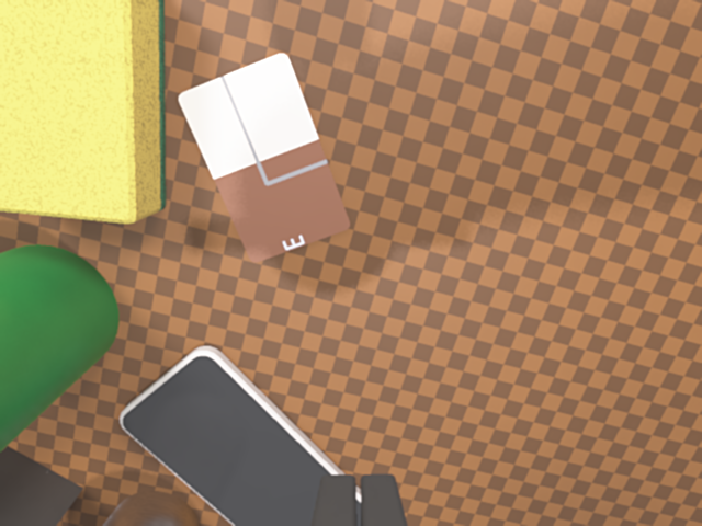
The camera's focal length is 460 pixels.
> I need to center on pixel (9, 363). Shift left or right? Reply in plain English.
It's left for pixel (9, 363).
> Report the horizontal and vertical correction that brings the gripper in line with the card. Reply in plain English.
Go 4.3 cm to the left and 7.3 cm up.
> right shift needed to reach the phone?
No.
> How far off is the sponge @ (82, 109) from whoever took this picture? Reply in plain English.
About 17.6 cm from the camera.
